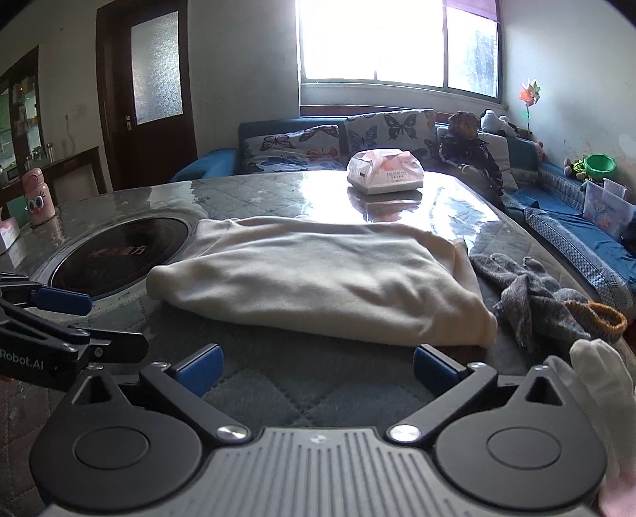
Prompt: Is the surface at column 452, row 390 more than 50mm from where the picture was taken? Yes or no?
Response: Yes.

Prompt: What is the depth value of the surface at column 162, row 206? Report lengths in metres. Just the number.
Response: 0.503

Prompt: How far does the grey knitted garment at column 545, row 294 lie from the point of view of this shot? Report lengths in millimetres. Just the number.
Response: 194

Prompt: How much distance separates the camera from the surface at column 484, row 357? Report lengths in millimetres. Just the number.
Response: 188

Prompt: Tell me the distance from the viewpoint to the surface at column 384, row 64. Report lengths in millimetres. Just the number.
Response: 2229

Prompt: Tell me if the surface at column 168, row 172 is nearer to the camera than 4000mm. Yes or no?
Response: Yes.

